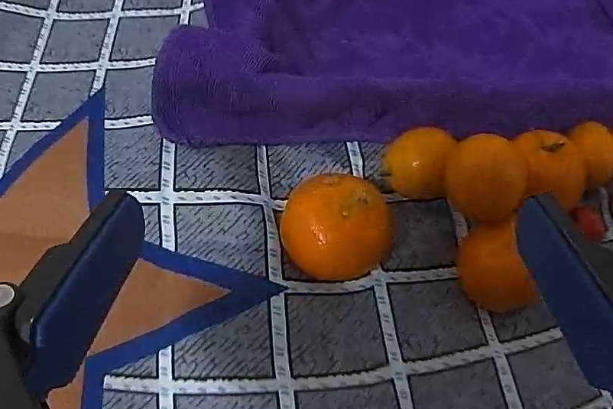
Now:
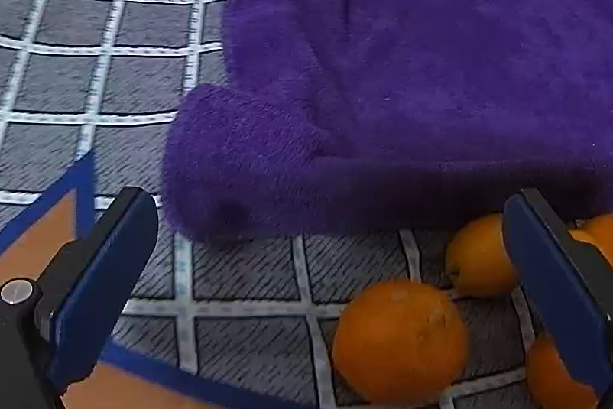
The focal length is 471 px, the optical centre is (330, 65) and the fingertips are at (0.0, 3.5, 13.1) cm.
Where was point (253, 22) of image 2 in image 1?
out of view
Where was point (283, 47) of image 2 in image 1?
out of view
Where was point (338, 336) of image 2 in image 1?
[283, 218]
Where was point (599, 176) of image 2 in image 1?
[535, 102]
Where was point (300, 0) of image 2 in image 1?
out of view
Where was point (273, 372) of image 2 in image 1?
[233, 249]
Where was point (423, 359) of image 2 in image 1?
[349, 237]
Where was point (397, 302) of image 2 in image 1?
[328, 186]
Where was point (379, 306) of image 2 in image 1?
[314, 189]
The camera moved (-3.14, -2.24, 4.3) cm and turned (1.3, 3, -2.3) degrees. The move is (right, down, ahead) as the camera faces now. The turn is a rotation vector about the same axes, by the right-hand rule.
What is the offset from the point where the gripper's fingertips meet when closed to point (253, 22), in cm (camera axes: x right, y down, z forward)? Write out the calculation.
Same point in image 1: out of view, so can't triangulate
Depth ≈ 18.7 cm
Right of the camera = (x − centre x) × depth / focal length = (253 − 330) × 18.7 / 471 = -3.1 cm
Down from the camera = (y − centre y) × depth / focal length = (22 − 65) × 18.7 / 471 = -1.7 cm
Offset = (right, down, depth) − fingertips = (-3.1, -1.7, 18.7) − (0.0, 3.5, 13.1) = (-3.1, -5.2, 5.6) cm
Is that point where the fingertips would close? no
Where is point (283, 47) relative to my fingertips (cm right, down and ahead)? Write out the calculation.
Same point in image 1: out of view, so can't triangulate
Depth ≈ 17.8 cm
Right of the camera = (x − centre x) × depth / focal length = (283 − 330) × 17.8 / 471 = -1.8 cm
Down from the camera = (y − centre y) × depth / focal length = (47 − 65) × 17.8 / 471 = -0.7 cm
Offset = (right, down, depth) − fingertips = (-1.8, -0.7, 17.8) − (0.0, 3.5, 13.1) = (-1.8, -4.2, 4.7) cm
Is that point where the fingertips would close? no
